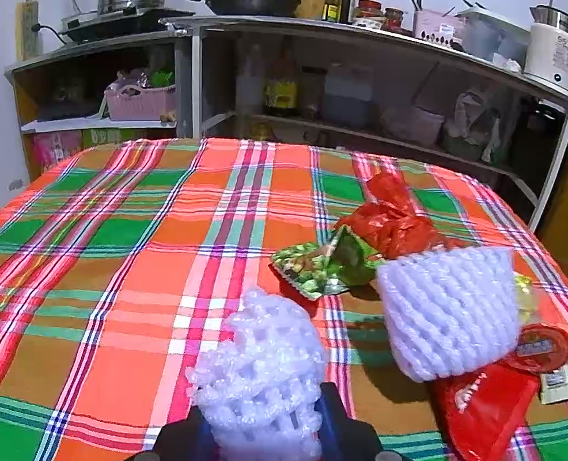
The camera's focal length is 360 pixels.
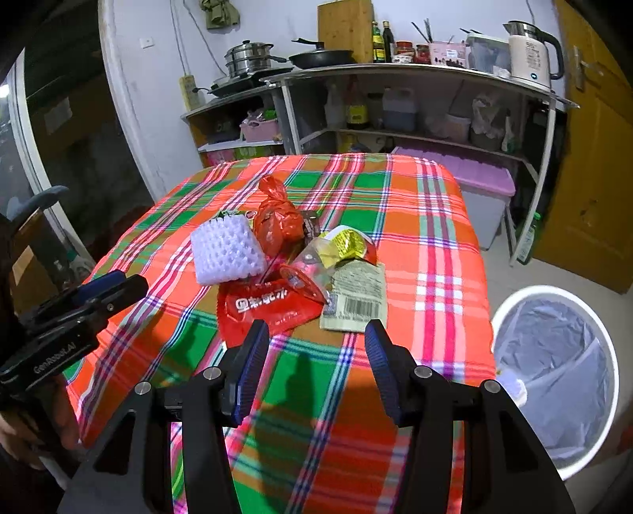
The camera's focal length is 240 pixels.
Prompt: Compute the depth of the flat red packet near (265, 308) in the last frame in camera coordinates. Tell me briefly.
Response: That's 208 mm.

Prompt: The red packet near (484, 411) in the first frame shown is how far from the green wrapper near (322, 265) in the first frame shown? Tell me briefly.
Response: roughly 120 mm

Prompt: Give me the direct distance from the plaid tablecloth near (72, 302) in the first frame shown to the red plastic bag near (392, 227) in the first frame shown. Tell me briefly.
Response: 208 mm or so.

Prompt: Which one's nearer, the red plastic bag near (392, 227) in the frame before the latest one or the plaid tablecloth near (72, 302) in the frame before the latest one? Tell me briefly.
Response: The plaid tablecloth is in front.

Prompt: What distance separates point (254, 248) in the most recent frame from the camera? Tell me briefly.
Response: It's 186 mm away.

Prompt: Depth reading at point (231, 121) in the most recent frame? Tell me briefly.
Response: Roughly 1139 mm from the viewpoint.

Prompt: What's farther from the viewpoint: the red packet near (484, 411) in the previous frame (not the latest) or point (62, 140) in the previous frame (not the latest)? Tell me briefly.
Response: The farther one is point (62, 140) in the previous frame (not the latest).

